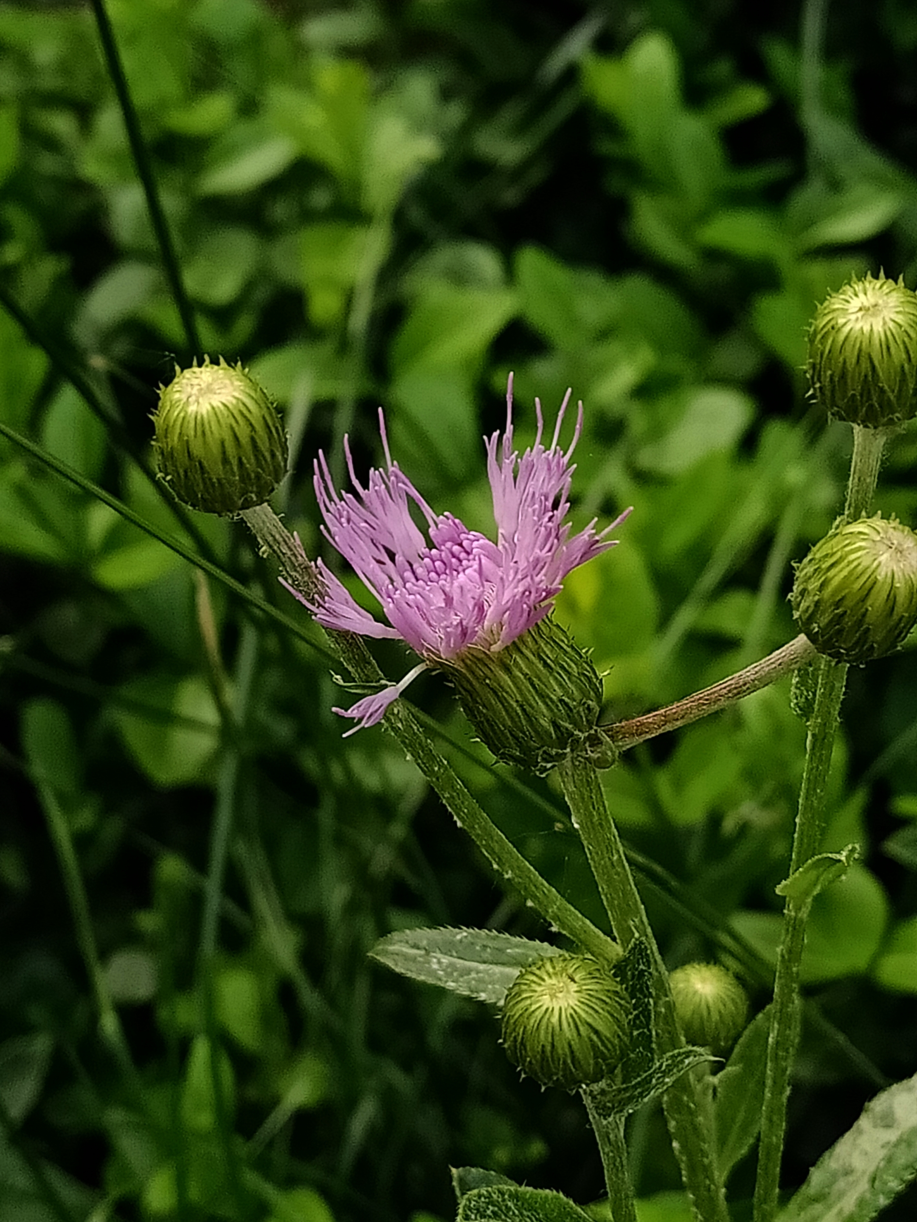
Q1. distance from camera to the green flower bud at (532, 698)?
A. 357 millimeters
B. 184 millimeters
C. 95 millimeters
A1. B

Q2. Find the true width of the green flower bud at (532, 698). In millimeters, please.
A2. 15 millimeters

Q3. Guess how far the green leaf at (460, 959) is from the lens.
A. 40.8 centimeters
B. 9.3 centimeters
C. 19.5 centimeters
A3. C

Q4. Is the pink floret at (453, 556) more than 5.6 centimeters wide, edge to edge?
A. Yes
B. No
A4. B

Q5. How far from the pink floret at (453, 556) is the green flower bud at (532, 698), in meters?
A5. 0.018 meters

